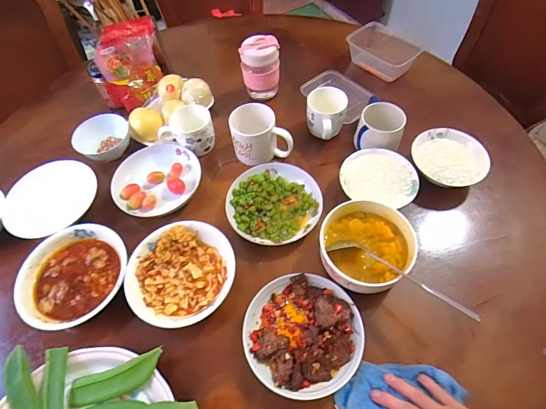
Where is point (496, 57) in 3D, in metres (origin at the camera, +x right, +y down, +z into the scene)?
(0.838, -0.551, 1.264)

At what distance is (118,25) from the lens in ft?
2.457

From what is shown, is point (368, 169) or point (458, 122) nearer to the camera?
point (368, 169)

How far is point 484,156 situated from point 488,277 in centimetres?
24.2

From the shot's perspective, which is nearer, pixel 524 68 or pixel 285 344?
pixel 285 344

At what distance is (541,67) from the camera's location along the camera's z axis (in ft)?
3.756

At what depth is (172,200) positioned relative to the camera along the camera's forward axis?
0.683m

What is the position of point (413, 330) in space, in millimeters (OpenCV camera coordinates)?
(226, 203, 542)

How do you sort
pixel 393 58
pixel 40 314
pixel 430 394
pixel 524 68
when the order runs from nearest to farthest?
1. pixel 430 394
2. pixel 40 314
3. pixel 393 58
4. pixel 524 68

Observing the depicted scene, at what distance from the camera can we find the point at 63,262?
59.5 cm

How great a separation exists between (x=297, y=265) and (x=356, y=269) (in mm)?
105

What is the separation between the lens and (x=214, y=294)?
0.550 metres

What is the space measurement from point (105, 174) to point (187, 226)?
0.267 metres

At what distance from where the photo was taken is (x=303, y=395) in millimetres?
470

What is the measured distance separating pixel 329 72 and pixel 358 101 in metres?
0.125

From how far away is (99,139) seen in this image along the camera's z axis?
29.23 inches

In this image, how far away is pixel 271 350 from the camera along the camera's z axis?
1.630 feet

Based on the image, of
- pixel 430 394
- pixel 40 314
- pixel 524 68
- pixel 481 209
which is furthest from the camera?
pixel 524 68

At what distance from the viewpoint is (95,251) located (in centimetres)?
60.5

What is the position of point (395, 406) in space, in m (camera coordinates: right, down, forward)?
(0.166, 0.275, 0.458)

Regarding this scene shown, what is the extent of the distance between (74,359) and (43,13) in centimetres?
101.8

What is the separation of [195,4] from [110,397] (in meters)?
1.368

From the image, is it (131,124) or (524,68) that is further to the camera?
(524,68)
